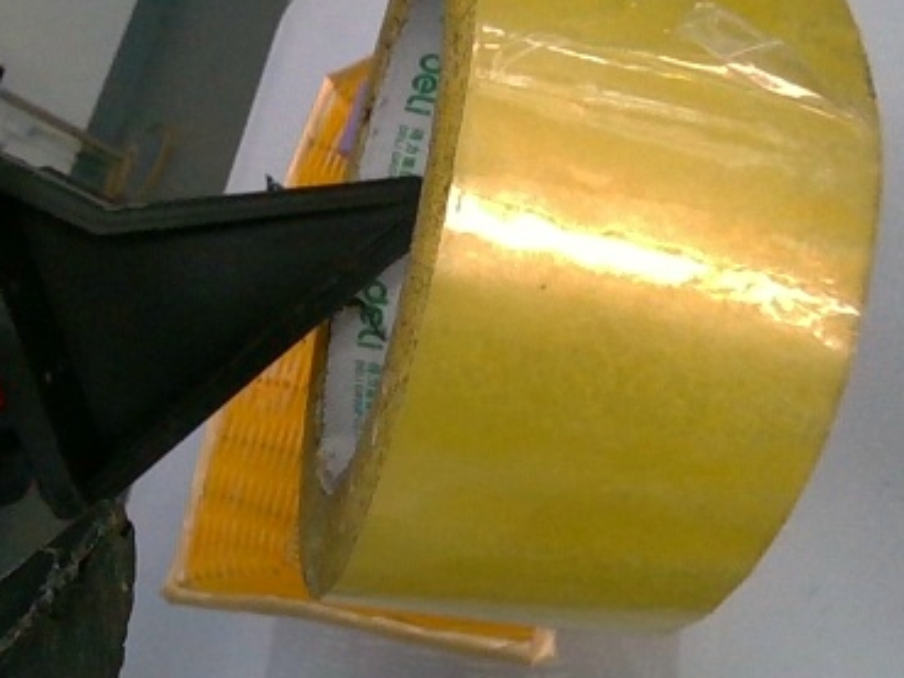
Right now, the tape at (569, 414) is 15 mm from the gripper tips.
